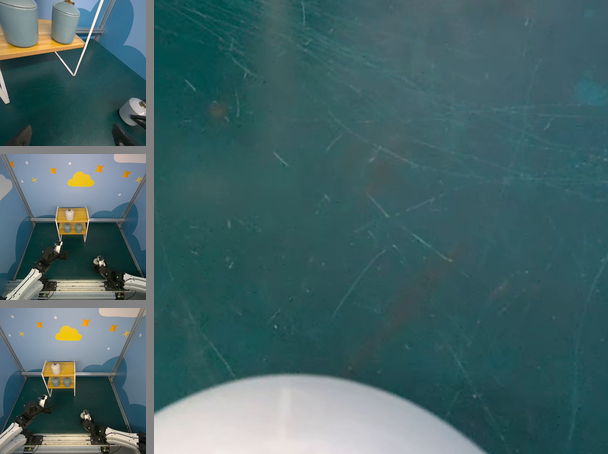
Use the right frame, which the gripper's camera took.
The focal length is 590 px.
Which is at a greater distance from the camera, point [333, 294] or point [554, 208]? Point [554, 208].
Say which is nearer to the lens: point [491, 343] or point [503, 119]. Point [491, 343].
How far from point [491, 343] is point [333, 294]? 5.0 centimeters.
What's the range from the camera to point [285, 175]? 21.6 centimeters.
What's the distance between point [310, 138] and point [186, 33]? 8.0 centimeters.
